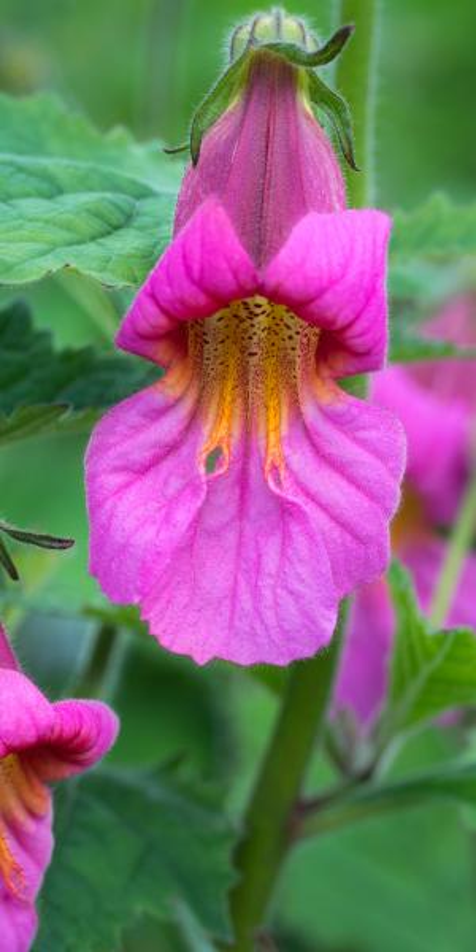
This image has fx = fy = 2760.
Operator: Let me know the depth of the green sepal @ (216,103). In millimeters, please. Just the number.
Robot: 280
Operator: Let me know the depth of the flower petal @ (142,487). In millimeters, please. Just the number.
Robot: 274
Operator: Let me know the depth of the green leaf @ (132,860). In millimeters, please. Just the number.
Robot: 328
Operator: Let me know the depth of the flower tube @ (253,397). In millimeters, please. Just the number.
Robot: 287
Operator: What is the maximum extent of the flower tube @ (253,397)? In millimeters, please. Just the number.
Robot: 60
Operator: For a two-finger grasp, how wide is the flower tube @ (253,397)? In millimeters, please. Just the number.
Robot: 29
